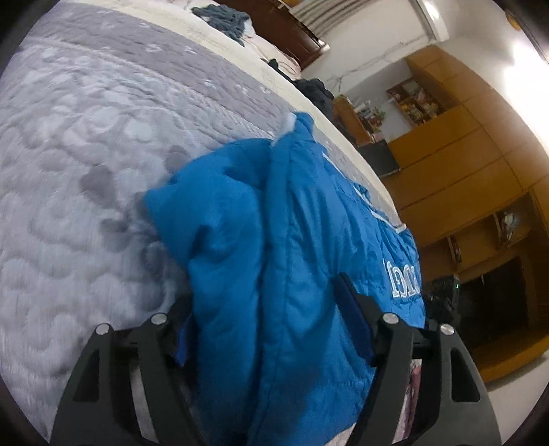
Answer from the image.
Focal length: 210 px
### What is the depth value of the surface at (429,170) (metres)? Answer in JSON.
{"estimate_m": 1.432}

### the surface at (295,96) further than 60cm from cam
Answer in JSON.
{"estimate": false}

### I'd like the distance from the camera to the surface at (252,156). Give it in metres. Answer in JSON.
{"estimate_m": 0.145}

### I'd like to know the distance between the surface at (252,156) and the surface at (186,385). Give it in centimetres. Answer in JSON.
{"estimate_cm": 15.0}

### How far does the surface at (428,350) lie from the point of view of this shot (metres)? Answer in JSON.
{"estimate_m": 0.060}

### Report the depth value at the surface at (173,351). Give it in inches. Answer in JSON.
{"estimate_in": 2.4}

